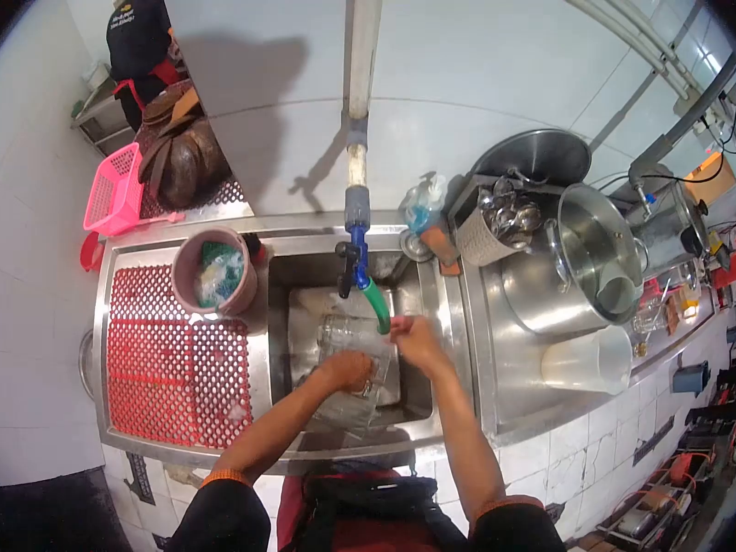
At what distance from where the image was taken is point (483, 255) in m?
0.576

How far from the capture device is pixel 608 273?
1.631 feet

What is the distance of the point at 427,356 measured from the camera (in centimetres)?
41.5

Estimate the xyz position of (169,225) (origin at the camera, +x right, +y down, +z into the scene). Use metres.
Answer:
(-0.537, -0.140, 0.623)

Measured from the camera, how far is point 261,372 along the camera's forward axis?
0.549 m

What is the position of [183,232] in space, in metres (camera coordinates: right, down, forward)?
(-0.480, -0.116, 0.617)

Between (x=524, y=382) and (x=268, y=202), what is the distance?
29.60 inches

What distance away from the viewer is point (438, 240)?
0.643 meters

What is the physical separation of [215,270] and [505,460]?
1.724 metres

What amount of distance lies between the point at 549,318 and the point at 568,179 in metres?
0.351

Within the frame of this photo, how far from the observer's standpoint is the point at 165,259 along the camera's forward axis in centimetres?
60.6

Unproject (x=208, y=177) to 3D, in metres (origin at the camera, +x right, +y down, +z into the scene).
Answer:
(-0.418, -0.260, 0.629)

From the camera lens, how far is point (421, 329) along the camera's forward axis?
447 mm

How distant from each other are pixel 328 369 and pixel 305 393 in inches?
3.03

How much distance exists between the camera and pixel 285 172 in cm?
51.6

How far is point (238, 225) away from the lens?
0.643 metres

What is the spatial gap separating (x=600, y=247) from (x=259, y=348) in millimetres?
904
